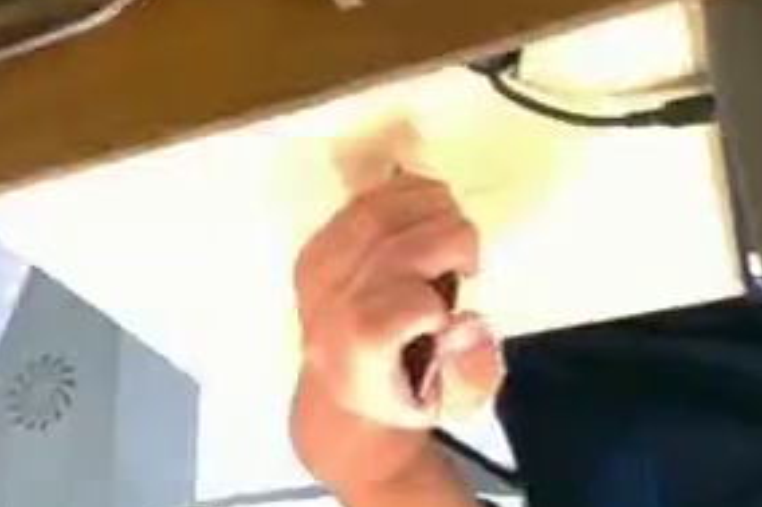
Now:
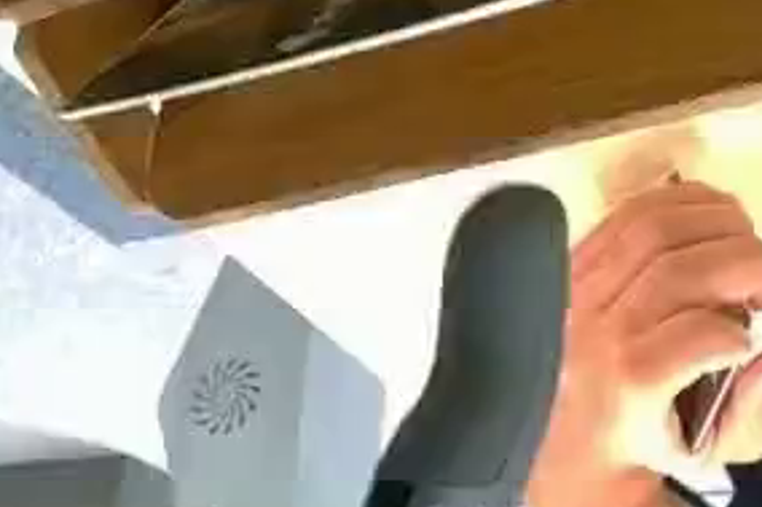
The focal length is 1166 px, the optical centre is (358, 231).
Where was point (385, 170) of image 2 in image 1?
[66, 162]
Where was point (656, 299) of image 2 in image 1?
[379, 276]
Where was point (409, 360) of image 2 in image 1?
[193, 339]
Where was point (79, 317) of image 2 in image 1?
out of view
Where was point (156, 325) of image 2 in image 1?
out of view
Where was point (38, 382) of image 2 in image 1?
out of view
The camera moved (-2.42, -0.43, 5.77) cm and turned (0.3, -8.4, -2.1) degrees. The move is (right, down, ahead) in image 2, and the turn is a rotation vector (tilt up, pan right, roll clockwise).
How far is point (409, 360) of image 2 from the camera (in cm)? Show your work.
Match in image 1: (193, 339)
Lens distortion: small
Corrected for the turn = (193, 339) rotated by (-0.3, 8.4, 2.1) degrees = (361, 341)
Disparity in x = 361 - 409 = -48 px
Pixels from centre = 361 - 358 = 3 px
Depth = (focal length × move right - pixels from centre × move ahead) / disparity = (1166 × (-2.42) - 3 × 5.77) / (-48) = (-2821.72 - 17.31) / (-48) = -2839.03 / (-48) = 59.1 cm
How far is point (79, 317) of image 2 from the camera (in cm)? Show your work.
Match in image 1: out of view, so can't triangulate
Estimated depth ≈ 254.1 cm
